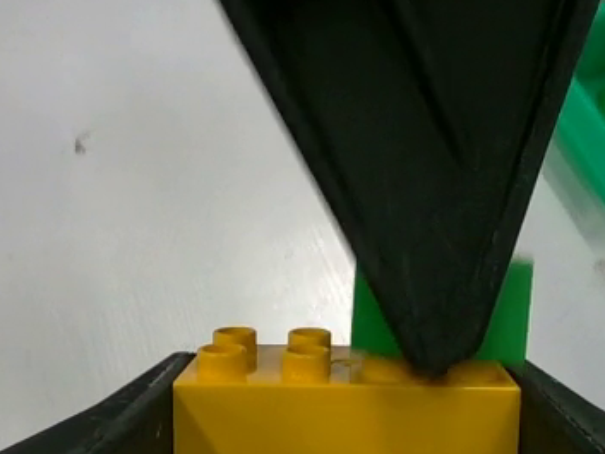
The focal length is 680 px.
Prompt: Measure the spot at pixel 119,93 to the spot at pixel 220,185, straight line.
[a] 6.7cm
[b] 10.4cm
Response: [b] 10.4cm

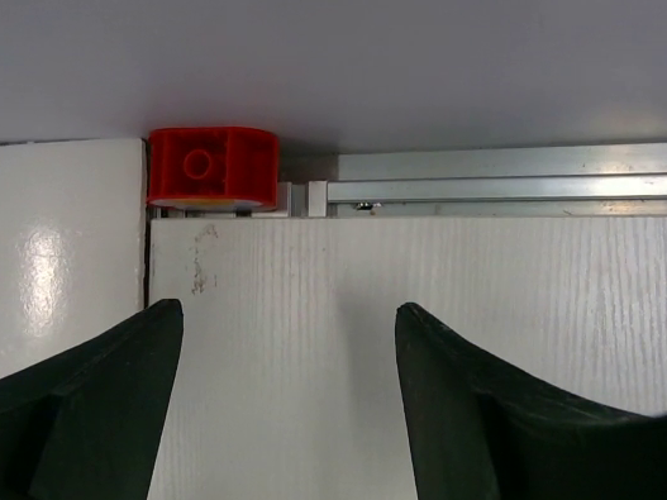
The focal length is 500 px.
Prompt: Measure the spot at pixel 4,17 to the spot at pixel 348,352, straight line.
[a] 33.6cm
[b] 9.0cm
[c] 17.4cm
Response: [c] 17.4cm

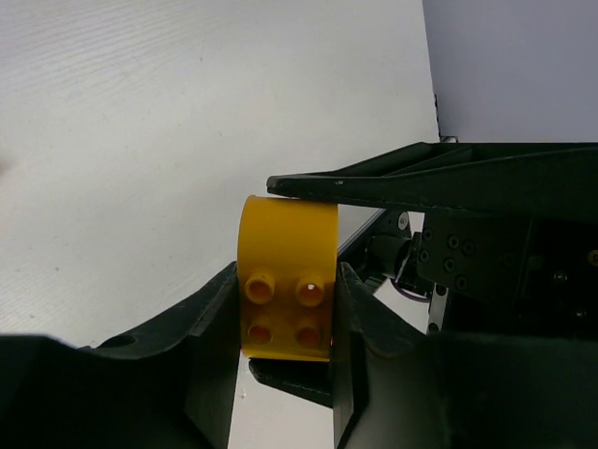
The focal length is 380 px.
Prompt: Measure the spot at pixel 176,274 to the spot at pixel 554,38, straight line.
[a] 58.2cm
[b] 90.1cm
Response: [a] 58.2cm

